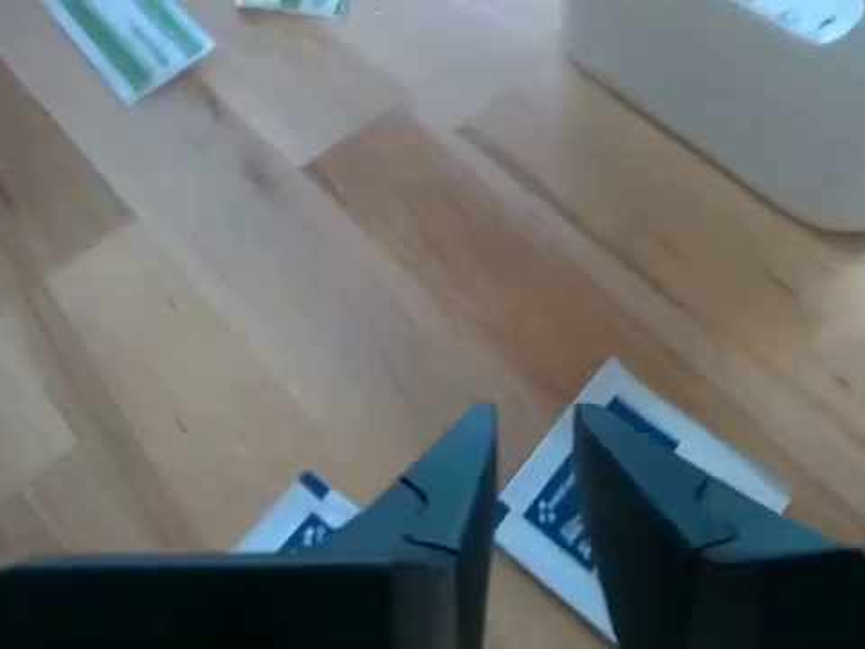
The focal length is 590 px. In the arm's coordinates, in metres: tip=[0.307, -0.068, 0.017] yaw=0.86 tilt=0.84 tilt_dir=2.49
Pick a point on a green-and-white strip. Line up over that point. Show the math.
Green-and-white strip: pixel (141, 42)
Where the gripper would land: (541, 465)
Error right in the picture: about -0.133 m
Error up in the picture: about 0.147 m
Picture right, in the arm's axes = (cos(yaw), sin(yaw)) = (cos(0.86), sin(0.86)) = (0.652, 0.758)
Picture up, in the arm's axes = (-sin(yaw), cos(yaw)) = (-0.758, 0.652)
Move = error right * picture right + error up * picture up = -0.133 * (0.652, 0.758) + 0.147 * (-0.758, 0.652) = (-0.198, -0.005) m
New position = tip + move = (0.307, -0.068) + (-0.198, -0.005) = (0.109, -0.073) m
Length of the move = sqrt((-0.198)^2 + (-0.005)^2) = 0.198 m
Already lined up (within 0.02 m)? 0.198 >= 0.02, so no
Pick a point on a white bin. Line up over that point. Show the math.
White bin: pixel (838, 98)
Where the gripper would land: (541, 465)
Error right in the picture: about 0.070 m
Error up in the picture: about 0.072 m
Picture right, in the arm's axes = (cos(yaw), sin(yaw)) = (cos(0.86), sin(0.86)) = (0.652, 0.758)
Picture up, in the arm's axes = (-sin(yaw), cos(yaw)) = (-0.758, 0.652)
Move = error right * picture right + error up * picture up = 0.070 * (0.652, 0.758) + 0.072 * (-0.758, 0.652) = (-0.009, 0.100) m
New position = tip + move = (0.307, -0.068) + (-0.009, 0.100) = (0.298, 0.032) m
Length of the move = sqrt((-0.009)^2 + 0.100^2) = 0.100 m
Already lined up (within 0.02 m)? 0.100 >= 0.02, so no
